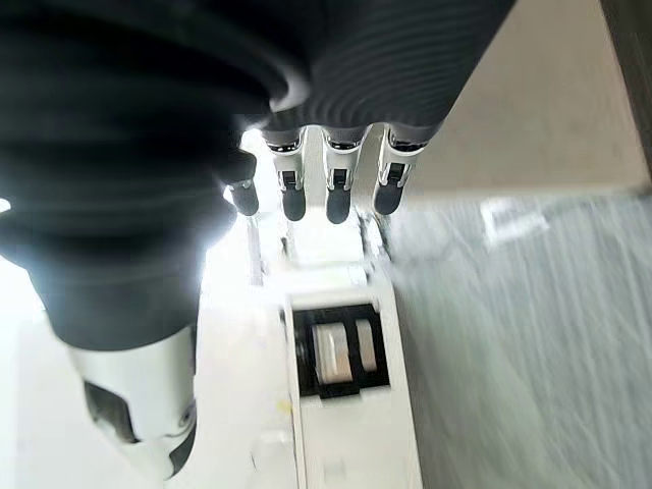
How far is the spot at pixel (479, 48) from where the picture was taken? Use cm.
7.3 cm

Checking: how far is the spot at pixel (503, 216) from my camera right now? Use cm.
110.1 cm

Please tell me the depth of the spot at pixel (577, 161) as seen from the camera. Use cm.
60.7 cm

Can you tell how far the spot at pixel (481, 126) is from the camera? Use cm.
59.1 cm

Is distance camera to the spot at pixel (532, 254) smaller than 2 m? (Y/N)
Y

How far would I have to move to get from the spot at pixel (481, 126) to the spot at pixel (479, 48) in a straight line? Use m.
0.620 m

